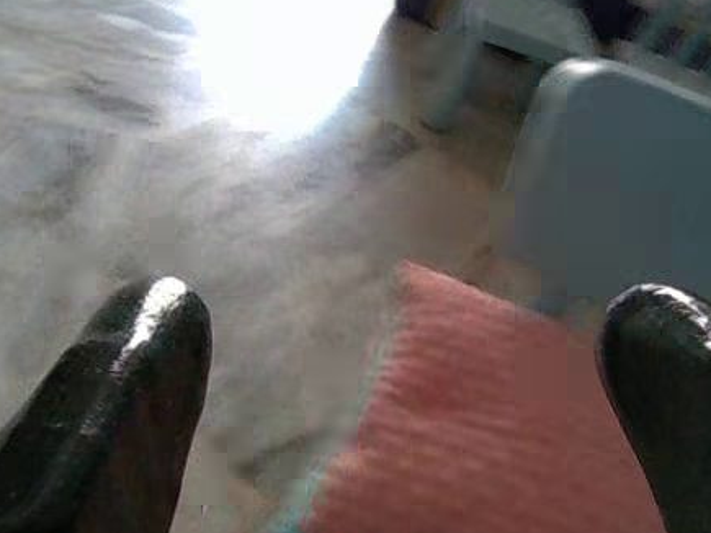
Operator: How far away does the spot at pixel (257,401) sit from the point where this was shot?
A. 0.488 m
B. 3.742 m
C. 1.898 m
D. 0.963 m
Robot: D. 0.963 m
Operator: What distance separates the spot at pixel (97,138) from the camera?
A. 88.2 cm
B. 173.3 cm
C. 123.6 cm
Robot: C. 123.6 cm
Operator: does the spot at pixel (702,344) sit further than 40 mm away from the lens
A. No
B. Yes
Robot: B. Yes
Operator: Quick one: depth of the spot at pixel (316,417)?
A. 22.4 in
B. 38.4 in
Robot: B. 38.4 in
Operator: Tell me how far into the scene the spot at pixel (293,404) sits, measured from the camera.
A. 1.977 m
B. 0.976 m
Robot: B. 0.976 m
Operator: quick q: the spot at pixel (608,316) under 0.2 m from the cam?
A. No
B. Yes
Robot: B. Yes
